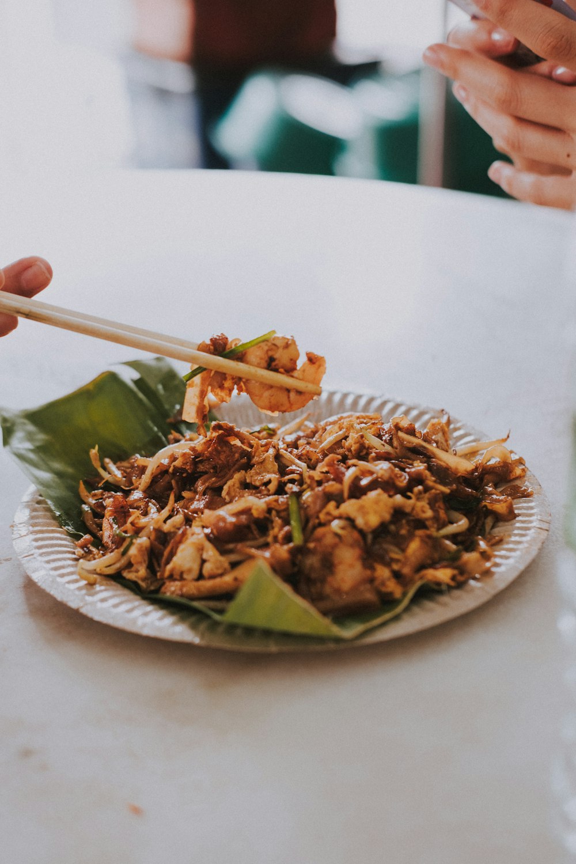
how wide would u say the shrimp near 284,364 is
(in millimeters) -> ~35 mm
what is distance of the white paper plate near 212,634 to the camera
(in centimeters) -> ~46.7 cm
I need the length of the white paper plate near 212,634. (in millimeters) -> ~201 mm
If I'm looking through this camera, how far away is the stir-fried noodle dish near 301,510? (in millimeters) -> ~514 mm
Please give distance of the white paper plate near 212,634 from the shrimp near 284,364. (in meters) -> ~0.146 m
